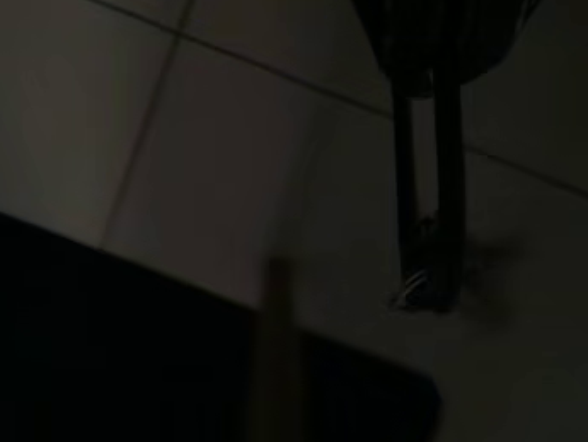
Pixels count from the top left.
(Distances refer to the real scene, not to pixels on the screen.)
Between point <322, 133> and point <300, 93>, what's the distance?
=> 4.6cm
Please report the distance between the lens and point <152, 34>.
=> 68.7cm
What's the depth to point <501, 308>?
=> 68.3cm
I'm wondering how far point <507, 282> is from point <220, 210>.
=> 30.1cm
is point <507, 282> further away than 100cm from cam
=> No
